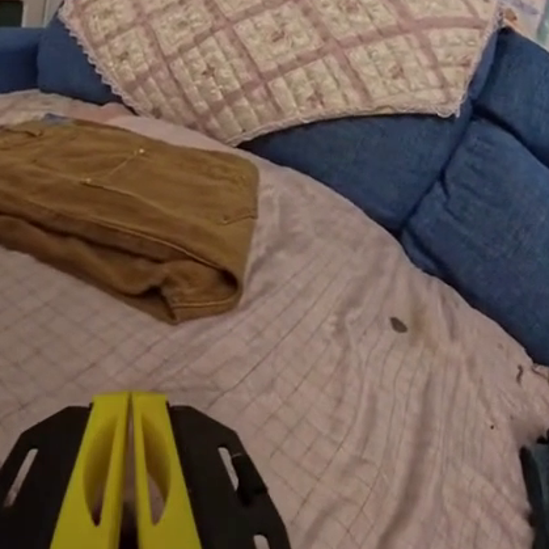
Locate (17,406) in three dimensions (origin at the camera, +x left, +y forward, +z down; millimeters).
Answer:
(277, 313, 132)

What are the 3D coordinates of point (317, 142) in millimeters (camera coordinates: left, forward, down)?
(-155, 1230, -429)

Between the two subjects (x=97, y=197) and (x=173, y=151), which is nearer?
(x=97, y=197)

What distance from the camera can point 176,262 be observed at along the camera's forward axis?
577mm

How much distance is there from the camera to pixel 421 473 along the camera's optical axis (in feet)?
1.570

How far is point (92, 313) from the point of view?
1.515 feet

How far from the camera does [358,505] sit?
38.8cm

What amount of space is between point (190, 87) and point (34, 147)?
66.4 cm

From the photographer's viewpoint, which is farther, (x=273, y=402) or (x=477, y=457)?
(x=477, y=457)

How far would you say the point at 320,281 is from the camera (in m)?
0.774

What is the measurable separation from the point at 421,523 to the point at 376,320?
40.9 cm

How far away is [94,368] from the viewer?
1.278ft

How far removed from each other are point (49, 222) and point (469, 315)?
1.095 metres

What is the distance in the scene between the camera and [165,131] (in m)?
1.250

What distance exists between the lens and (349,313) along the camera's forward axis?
0.722 metres

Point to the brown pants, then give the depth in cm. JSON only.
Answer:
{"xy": [92, 208], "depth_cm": 63.4}

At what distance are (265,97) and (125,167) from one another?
621 mm

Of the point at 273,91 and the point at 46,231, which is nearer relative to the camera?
the point at 46,231
